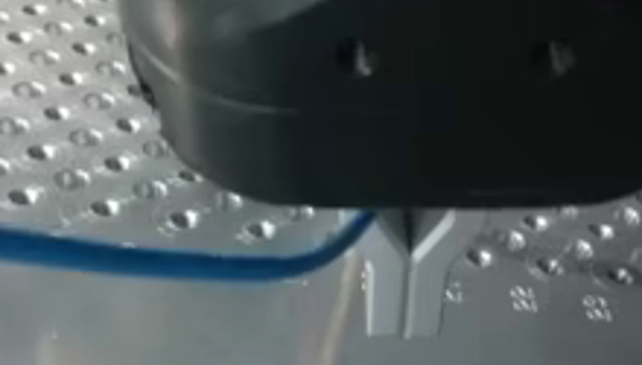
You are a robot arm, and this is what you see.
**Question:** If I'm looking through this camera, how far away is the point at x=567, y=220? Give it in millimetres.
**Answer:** approximately 260 millimetres

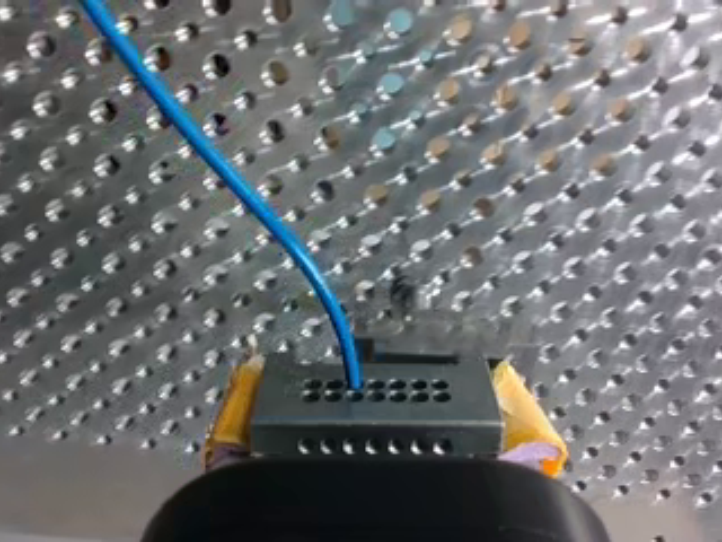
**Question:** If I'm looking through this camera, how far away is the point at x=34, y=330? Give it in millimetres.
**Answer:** approximately 289 millimetres

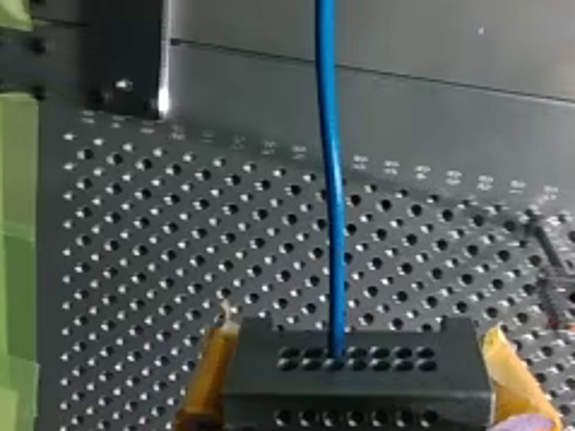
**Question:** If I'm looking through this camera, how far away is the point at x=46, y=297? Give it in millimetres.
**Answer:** approximately 526 millimetres

